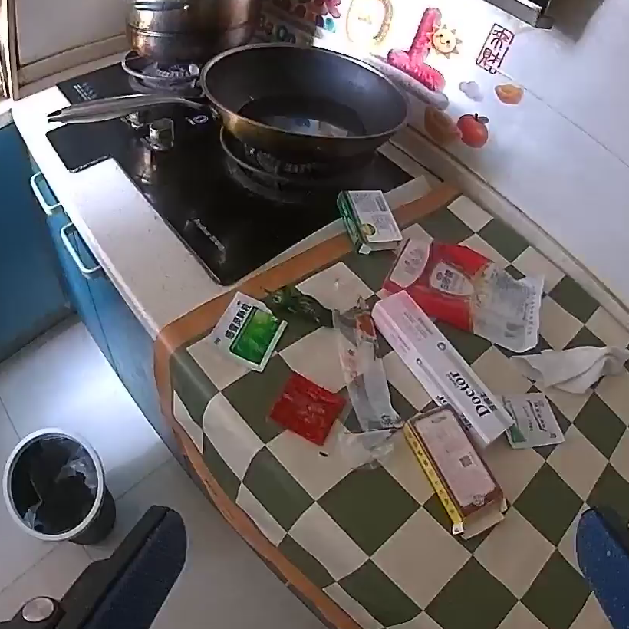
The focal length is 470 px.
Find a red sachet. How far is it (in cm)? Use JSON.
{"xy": [308, 407], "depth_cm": 48.8}
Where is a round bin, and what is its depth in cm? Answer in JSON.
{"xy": [59, 486], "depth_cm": 89.5}
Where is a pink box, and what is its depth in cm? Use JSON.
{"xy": [458, 475], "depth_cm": 48.0}
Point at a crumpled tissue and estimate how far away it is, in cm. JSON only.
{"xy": [577, 365], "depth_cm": 62.0}
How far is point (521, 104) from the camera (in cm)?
62.0
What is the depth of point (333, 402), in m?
0.50
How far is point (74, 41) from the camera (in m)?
0.67
